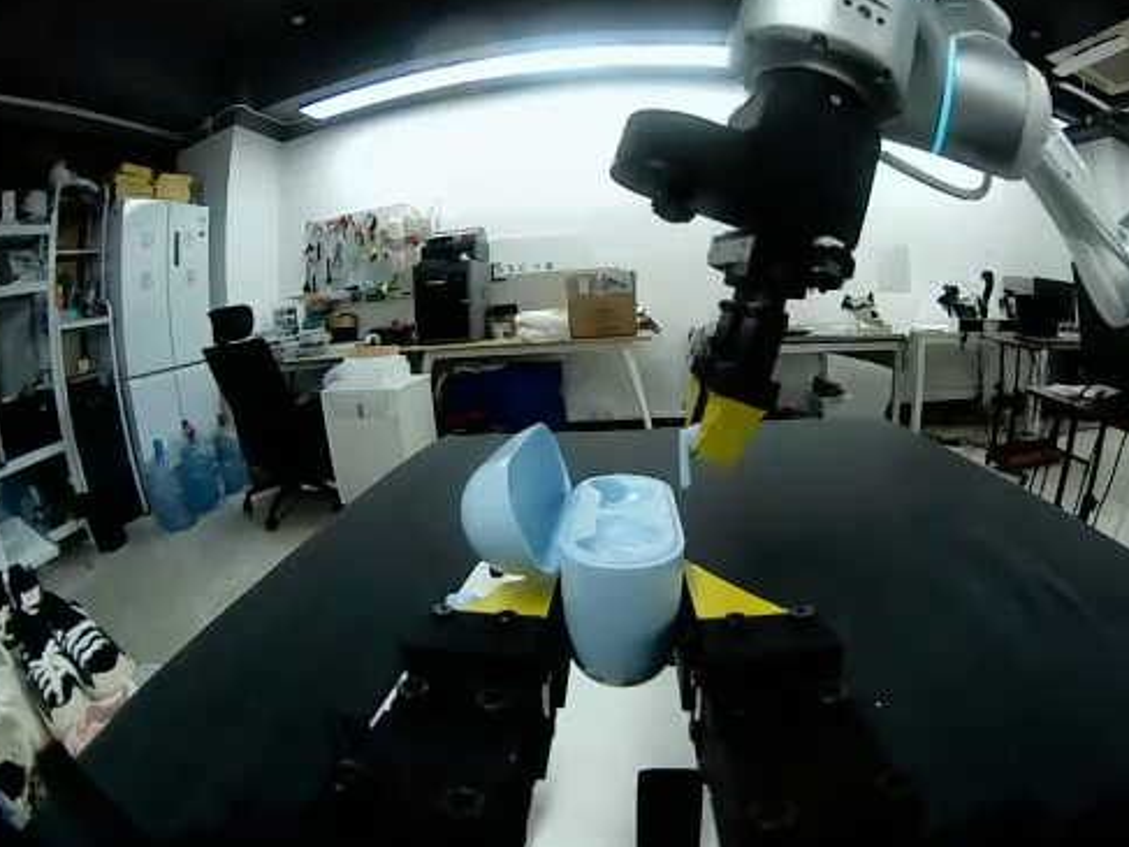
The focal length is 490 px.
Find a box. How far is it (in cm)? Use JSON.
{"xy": [603, 295], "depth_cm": 247.0}
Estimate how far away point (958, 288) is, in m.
2.576
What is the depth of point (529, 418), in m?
2.915
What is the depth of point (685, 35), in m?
2.378
